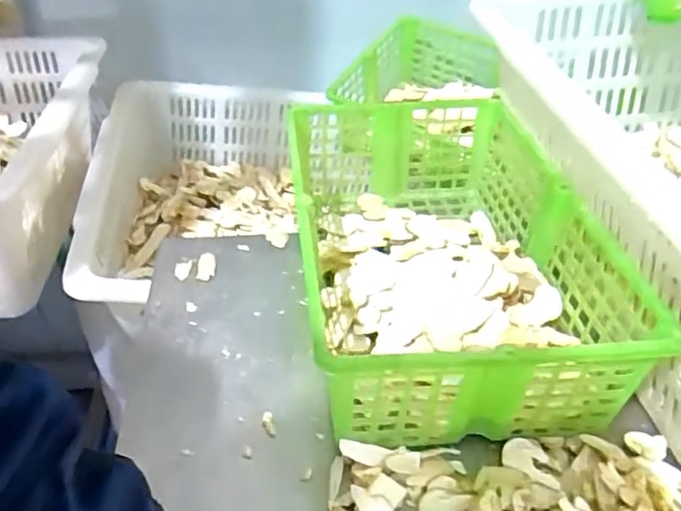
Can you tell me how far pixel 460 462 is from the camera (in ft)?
1.319

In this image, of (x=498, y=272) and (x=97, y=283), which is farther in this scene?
(x=97, y=283)

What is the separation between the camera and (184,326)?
0.491m

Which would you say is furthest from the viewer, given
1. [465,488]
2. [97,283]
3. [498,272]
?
[97,283]

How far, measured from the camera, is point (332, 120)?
59.1 centimetres

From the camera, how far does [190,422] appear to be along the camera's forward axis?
41.6cm

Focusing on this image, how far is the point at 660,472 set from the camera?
40.2 cm

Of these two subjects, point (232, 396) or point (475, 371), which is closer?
point (475, 371)

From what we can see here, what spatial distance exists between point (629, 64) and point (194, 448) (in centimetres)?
54.9

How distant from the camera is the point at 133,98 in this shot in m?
0.824

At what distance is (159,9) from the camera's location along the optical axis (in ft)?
2.662

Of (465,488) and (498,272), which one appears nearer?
(465,488)

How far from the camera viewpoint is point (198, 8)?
0.818 meters

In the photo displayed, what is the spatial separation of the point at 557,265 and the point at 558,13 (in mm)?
261

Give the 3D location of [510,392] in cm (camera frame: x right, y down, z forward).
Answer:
(10.1, 8.1, 37.0)

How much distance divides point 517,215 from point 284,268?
0.702 ft

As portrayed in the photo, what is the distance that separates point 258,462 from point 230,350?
0.331ft

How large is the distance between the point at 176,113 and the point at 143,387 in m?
0.516

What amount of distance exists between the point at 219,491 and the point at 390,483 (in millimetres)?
108

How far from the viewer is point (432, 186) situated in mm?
645

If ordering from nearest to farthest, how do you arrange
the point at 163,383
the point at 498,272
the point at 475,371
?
the point at 475,371, the point at 163,383, the point at 498,272

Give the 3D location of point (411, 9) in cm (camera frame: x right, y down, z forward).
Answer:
(8.8, -31.0, 77.6)

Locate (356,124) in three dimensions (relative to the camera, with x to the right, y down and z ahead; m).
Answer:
(0.016, -0.128, 0.600)
